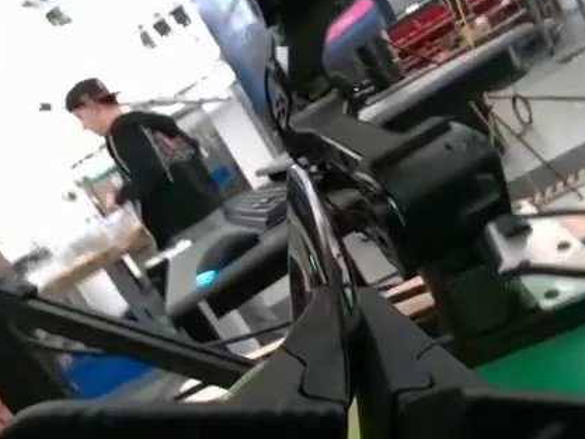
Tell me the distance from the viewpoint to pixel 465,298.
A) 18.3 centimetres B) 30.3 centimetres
B
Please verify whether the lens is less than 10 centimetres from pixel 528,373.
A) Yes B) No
B
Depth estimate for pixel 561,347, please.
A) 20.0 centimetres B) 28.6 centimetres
B
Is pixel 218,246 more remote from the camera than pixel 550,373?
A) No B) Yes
B
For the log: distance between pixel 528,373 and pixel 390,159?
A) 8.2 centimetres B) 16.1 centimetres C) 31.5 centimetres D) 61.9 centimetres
B
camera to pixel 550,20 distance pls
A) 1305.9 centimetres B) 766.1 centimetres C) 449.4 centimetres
C
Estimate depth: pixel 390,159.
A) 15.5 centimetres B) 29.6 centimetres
B
